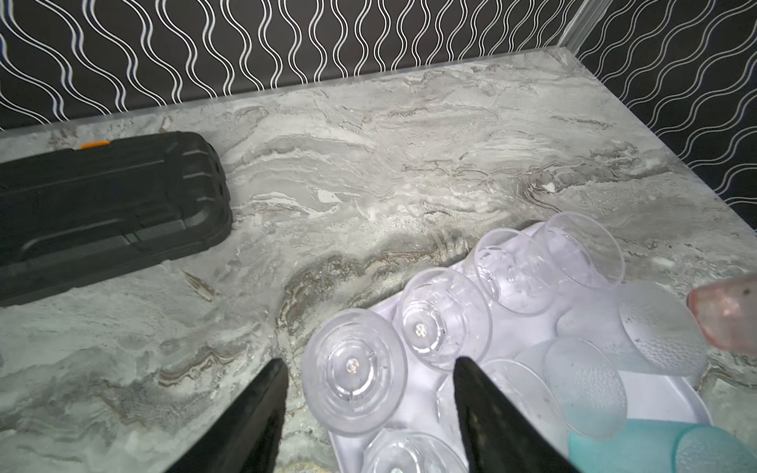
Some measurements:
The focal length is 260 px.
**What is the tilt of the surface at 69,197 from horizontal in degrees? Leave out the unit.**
1

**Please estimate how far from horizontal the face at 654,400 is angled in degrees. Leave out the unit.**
2

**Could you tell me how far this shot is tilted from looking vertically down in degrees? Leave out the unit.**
26

